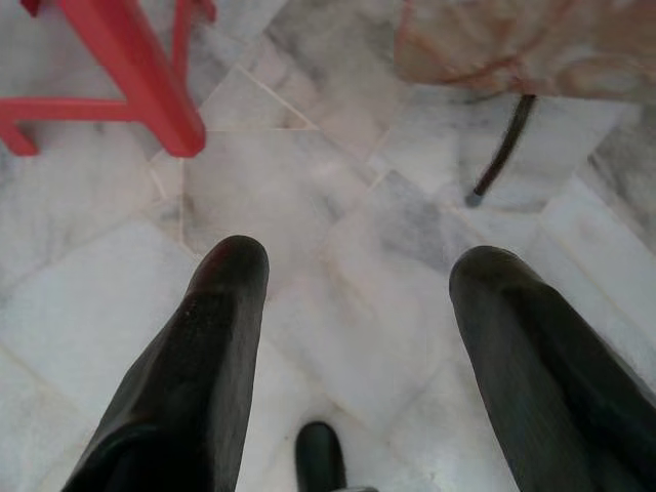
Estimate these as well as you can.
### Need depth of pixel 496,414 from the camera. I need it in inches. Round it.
around 3 inches

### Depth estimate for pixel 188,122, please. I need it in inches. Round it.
around 26 inches

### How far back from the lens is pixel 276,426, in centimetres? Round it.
around 61 centimetres

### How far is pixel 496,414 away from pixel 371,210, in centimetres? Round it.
around 63 centimetres

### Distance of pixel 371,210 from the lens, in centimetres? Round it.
around 70 centimetres

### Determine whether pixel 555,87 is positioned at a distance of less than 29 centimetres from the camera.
no

